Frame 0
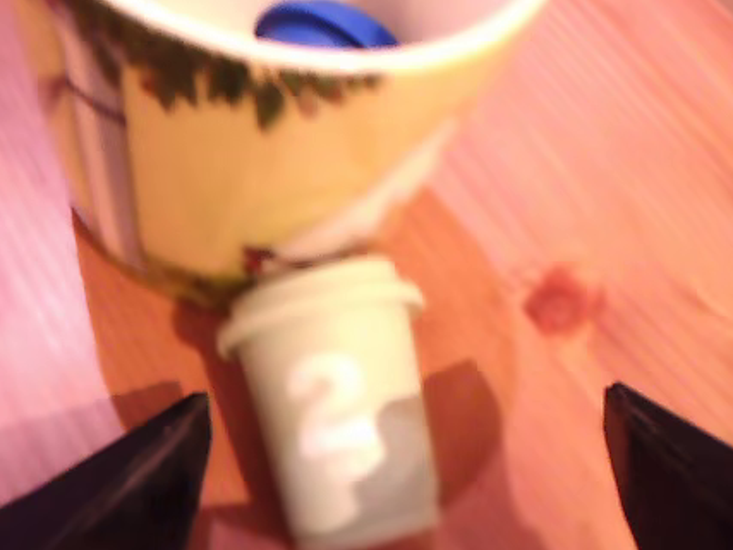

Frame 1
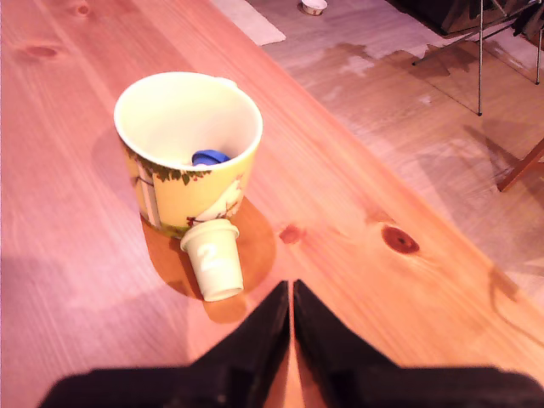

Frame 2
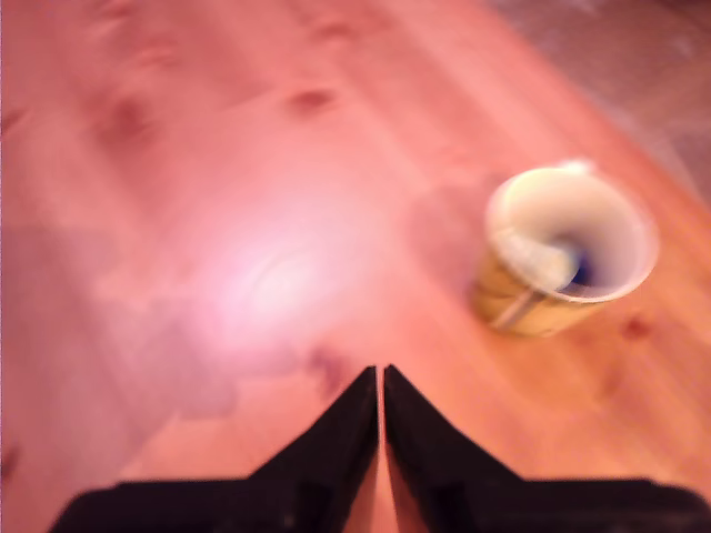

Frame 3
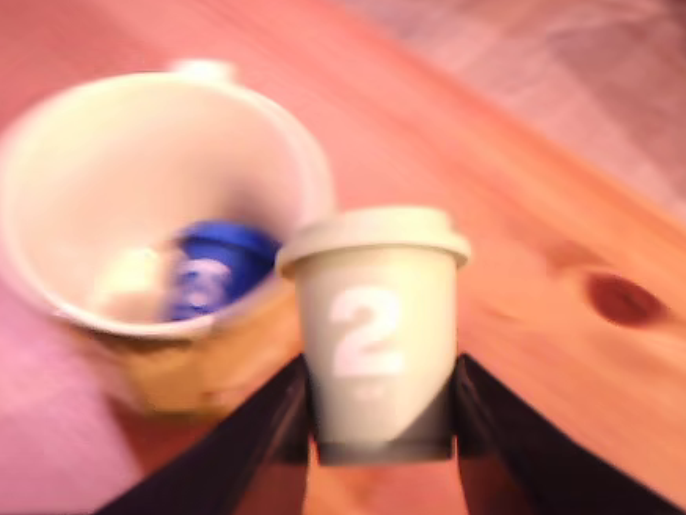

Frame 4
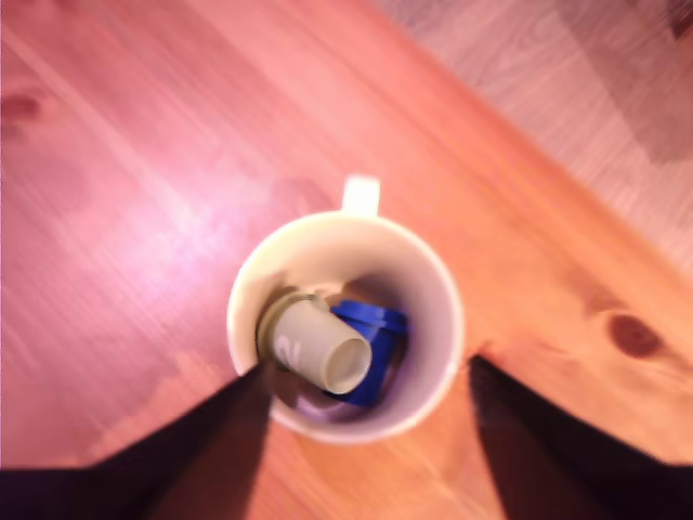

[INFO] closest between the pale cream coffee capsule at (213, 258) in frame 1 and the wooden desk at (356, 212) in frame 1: pale cream coffee capsule
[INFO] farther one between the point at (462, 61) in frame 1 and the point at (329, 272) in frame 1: point at (462, 61) in frame 1
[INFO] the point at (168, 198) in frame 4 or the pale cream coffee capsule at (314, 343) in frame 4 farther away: point at (168, 198) in frame 4
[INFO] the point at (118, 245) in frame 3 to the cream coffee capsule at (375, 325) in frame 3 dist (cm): 14.1
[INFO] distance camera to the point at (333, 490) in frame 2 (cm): 6.9
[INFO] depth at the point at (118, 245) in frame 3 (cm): 23.1
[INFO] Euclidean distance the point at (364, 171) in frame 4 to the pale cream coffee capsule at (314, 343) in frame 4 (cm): 12.8
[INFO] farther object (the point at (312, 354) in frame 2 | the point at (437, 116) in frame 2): point at (437, 116) in frame 2
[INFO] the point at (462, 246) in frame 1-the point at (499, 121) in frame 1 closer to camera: point at (462, 246) in frame 1
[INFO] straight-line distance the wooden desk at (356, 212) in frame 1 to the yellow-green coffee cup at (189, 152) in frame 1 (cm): 13.5
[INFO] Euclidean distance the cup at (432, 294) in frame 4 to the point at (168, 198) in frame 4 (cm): 15.3
